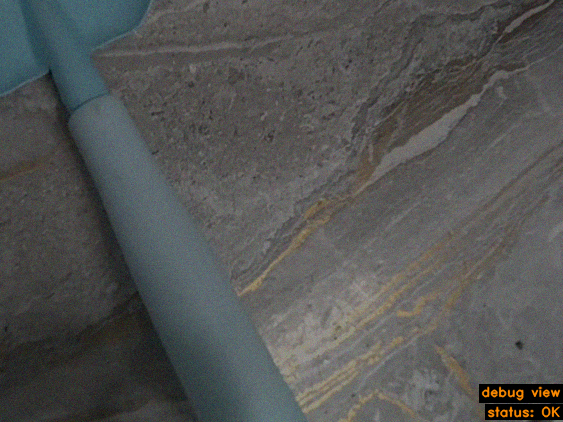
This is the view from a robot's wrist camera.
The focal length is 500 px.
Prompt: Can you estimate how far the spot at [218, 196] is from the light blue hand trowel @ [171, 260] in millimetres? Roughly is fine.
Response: Around 34 mm, point to point.

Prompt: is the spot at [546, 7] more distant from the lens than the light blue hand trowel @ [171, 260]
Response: yes

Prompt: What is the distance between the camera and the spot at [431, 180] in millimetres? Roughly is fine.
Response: Its depth is about 188 mm.

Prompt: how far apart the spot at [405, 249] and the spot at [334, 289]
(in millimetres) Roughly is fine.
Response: My estimate is 29 mm.

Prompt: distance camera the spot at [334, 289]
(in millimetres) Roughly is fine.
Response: 173 mm.

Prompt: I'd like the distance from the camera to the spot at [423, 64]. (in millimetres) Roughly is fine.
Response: 189 mm from the camera.

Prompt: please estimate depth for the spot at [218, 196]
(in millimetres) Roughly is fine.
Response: Its depth is about 160 mm.

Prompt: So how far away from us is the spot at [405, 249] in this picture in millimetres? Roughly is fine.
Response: It's roughly 182 mm from the lens.

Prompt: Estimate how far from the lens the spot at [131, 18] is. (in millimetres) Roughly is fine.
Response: I'd estimate 147 mm.

